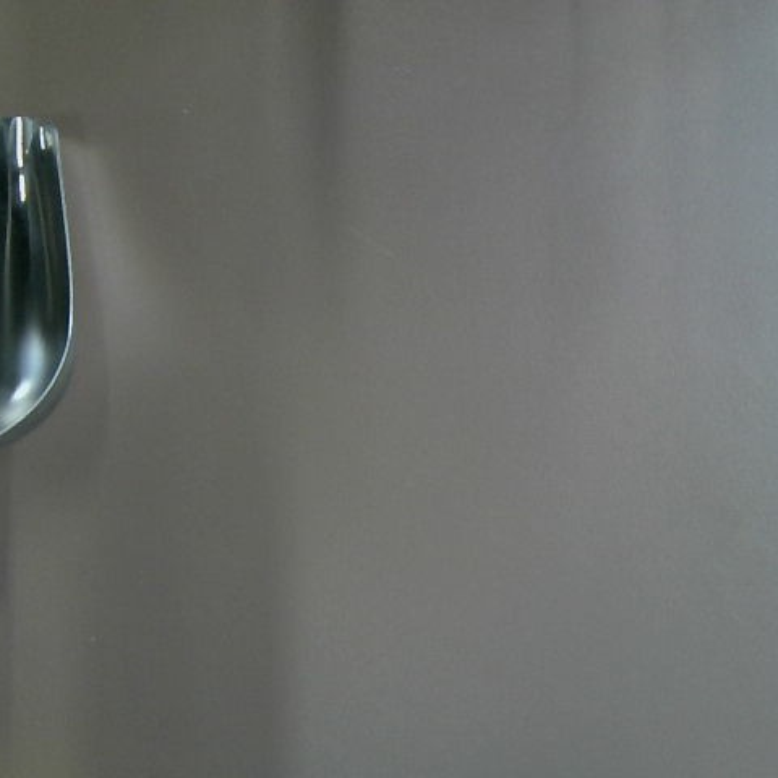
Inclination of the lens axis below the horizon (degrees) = 89
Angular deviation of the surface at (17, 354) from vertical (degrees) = 68
